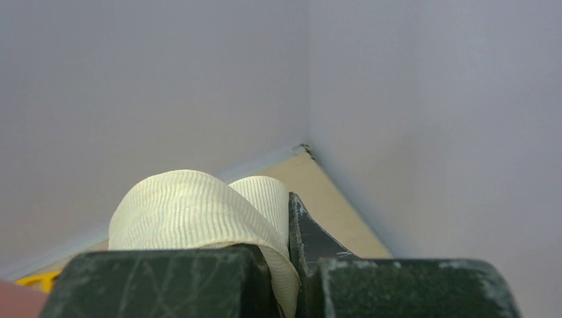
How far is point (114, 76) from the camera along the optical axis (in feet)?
1.72

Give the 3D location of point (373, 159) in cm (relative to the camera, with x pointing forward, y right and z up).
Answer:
(59.4, 18.3, -0.1)

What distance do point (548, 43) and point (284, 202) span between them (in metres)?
0.30

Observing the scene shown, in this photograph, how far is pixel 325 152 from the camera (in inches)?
31.24

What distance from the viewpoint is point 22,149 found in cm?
53.2

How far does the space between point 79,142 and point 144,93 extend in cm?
15.2

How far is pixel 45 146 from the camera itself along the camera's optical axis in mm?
546

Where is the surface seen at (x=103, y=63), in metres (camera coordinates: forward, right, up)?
(0.503, -0.290, 0.157)

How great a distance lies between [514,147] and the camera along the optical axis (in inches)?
12.75

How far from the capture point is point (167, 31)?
1.692 feet

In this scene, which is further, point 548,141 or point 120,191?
point 120,191

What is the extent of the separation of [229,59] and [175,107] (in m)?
0.14

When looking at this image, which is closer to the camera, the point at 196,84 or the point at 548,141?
the point at 548,141

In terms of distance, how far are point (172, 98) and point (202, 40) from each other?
0.13m

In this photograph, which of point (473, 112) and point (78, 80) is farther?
point (78, 80)

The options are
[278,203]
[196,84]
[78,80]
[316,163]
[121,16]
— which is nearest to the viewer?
[278,203]

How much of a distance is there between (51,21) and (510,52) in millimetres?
581

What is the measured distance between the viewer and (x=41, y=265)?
68.8cm

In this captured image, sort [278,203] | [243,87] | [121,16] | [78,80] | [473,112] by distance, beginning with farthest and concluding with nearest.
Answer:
[243,87] → [78,80] → [121,16] → [473,112] → [278,203]

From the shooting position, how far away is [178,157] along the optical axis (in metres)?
0.70

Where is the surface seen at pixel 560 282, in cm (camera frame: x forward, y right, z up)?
(33.4, 32.1, -14.1)

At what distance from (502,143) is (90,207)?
30.05 inches

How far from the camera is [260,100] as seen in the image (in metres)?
0.70
